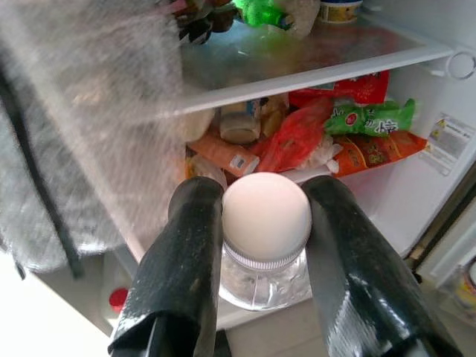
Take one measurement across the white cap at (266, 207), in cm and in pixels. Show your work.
Physical span ≈ 3.0 cm
Edge pixels: (266, 172), (266, 269)
Span in pixels = 269 − 172 = 97 px
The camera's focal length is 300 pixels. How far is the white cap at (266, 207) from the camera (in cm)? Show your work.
Distance from the camera = focal length × physical span ÷ span in pixels = 300 × 3.0 ÷ 97 = 9.3 cm
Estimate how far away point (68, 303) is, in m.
0.47
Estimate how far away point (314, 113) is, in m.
0.54
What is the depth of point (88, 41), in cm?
22.5
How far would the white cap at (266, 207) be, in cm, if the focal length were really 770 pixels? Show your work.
Distance from the camera = focal length × physical span ÷ span in pixels = 770 × 3.0 ÷ 97 = 23.8 cm
